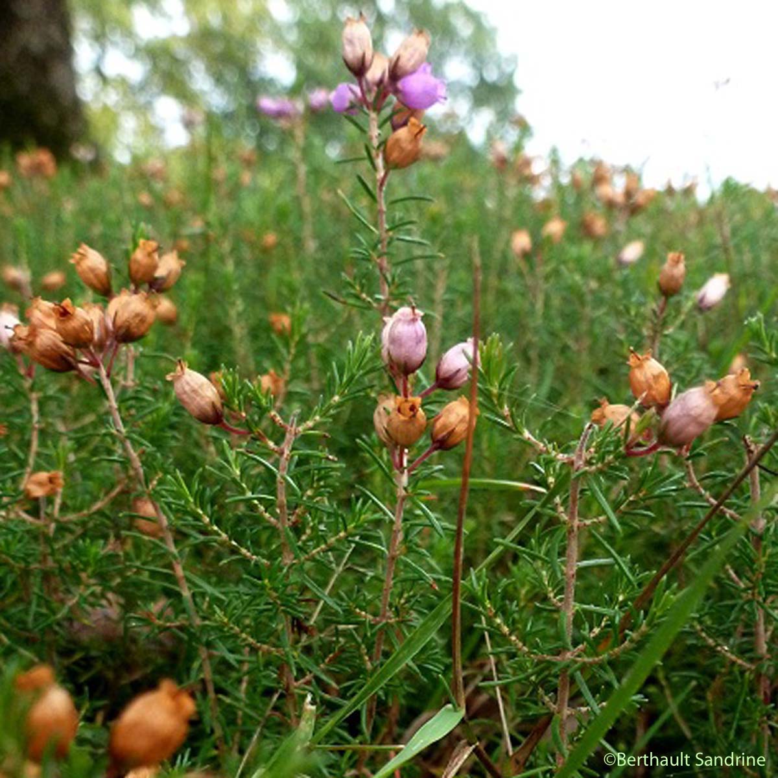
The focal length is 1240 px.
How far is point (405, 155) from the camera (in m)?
0.131
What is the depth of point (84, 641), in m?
0.137
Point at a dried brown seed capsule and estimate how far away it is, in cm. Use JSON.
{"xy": [47, 714], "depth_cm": 7.7}
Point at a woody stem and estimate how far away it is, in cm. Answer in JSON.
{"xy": [170, 546], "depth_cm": 11.7}
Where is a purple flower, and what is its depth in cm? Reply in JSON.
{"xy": [421, 89], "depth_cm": 13.3}
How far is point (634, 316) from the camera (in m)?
0.162
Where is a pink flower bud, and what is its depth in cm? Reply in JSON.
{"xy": [404, 341], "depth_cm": 10.9}
